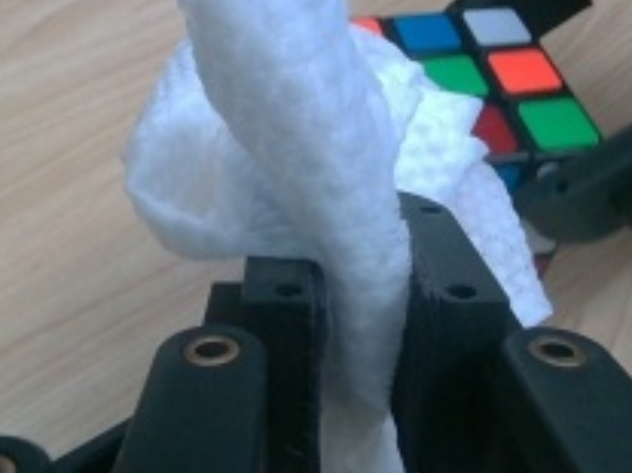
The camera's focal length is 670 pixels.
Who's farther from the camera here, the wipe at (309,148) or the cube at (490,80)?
cube
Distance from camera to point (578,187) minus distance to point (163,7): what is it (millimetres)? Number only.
-127
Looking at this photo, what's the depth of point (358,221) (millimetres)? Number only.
80
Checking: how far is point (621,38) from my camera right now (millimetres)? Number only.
285
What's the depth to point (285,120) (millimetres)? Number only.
73
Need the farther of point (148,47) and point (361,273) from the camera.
point (148,47)
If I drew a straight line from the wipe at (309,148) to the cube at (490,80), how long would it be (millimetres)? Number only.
95
